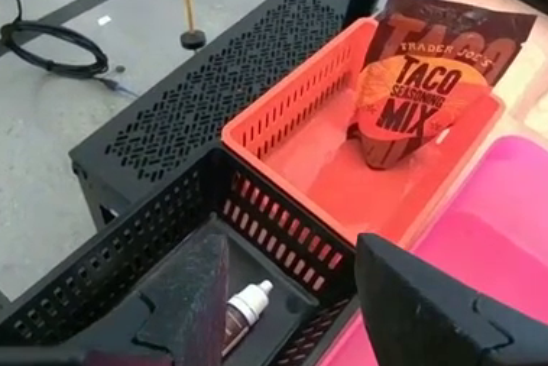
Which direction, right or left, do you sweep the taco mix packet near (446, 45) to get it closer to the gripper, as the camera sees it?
Left.
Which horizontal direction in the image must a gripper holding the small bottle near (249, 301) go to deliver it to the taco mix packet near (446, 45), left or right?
Right.
